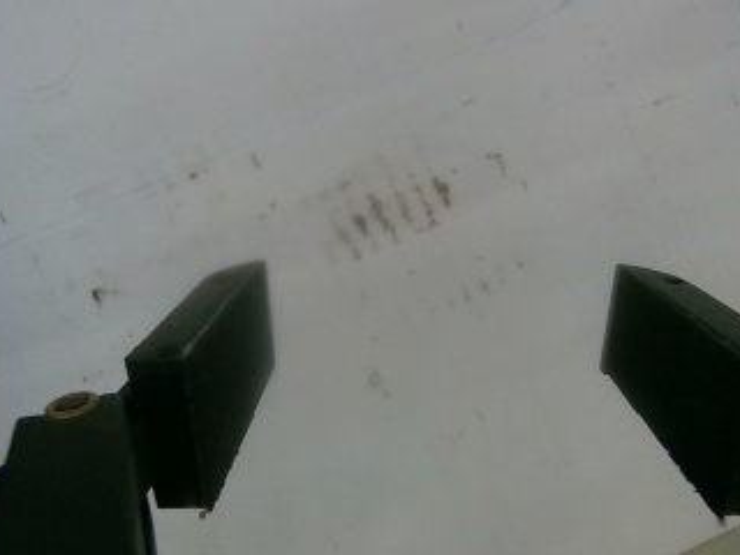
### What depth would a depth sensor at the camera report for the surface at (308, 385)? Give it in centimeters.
25.9 cm

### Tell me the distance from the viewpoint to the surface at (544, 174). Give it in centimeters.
25.9 cm

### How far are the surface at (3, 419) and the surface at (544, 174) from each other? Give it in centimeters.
30.0 cm

